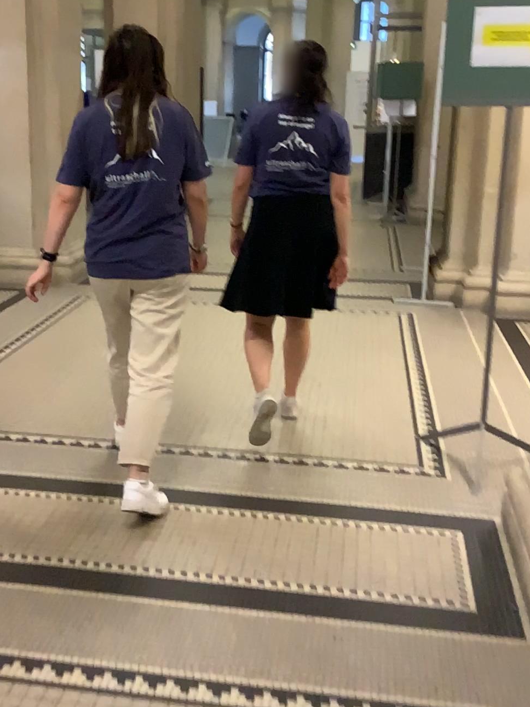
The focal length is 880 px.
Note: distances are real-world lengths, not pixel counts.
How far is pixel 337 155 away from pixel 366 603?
70.2 inches

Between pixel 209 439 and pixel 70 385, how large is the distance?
893 millimetres

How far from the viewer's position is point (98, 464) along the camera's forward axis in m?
3.51

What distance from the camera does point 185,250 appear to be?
3.05 metres

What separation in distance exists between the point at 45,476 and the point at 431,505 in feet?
4.76

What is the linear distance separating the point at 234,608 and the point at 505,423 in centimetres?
146

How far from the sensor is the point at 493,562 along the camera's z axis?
2891 millimetres

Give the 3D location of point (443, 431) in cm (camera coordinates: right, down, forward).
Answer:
(77, 33, 385)

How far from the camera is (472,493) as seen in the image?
3.35 metres

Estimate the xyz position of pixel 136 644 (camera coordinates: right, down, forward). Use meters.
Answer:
(-0.35, 0.78, 2.41)

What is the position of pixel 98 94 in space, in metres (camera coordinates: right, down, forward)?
(-0.57, -0.89, 2.94)

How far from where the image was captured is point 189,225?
307 centimetres

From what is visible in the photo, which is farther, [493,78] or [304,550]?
[493,78]

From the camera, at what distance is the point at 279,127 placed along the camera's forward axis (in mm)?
3552

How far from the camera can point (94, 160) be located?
9.75 feet

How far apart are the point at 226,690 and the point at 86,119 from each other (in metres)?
1.87

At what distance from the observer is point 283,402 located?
4.08 metres

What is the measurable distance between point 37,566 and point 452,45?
240 cm

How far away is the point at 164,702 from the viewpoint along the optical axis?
2193 millimetres
